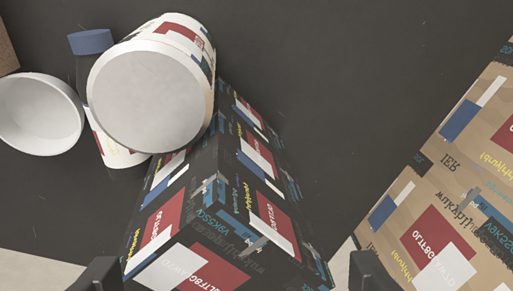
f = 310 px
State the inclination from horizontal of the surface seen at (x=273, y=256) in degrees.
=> 0 degrees
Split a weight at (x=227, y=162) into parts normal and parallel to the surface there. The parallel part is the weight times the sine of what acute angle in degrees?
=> 90 degrees
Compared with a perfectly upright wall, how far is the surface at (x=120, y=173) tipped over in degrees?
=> 78 degrees
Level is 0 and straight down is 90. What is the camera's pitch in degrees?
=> 60 degrees
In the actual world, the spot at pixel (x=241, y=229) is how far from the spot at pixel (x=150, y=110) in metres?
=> 0.08 meters
